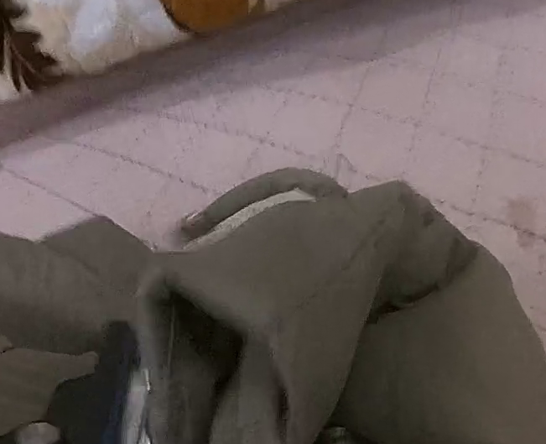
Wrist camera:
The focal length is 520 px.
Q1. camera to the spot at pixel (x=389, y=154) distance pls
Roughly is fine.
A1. 23 cm

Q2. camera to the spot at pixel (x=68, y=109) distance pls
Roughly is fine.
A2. 29 cm

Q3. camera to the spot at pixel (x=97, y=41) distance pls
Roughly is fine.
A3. 24 cm

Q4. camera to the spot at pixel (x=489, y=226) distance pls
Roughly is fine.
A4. 20 cm

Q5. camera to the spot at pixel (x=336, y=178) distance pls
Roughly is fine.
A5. 23 cm

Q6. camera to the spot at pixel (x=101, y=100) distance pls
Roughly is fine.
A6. 29 cm

